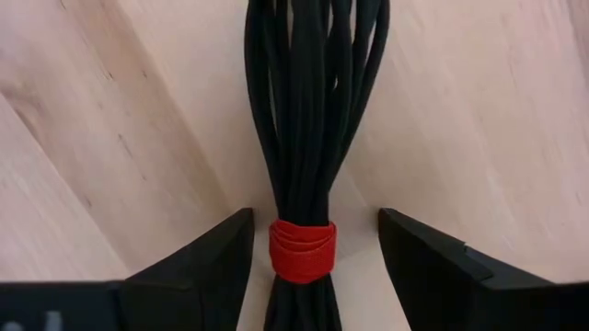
> Let me know the depth of point (508, 242).
It's 10.7 cm away.
> From the camera's point of view, which is nearer: point (239, 228) or point (155, 223)?
Point (239, 228) is nearer the lens.
> Camera-to-point (310, 121) range?
Somewhere near 8.7 cm.
> Check whether the distance from the camera to point (344, 316) exceeds 20 cm. Reply YES or NO.
NO
> depth from camera for point (38, 177)
The depth is 10.3 cm.
> Find the depth of point (111, 196).
I'd estimate 10.4 cm.
> What distance is there between point (508, 242) and point (239, 228)?
Somewhere around 9.7 cm.
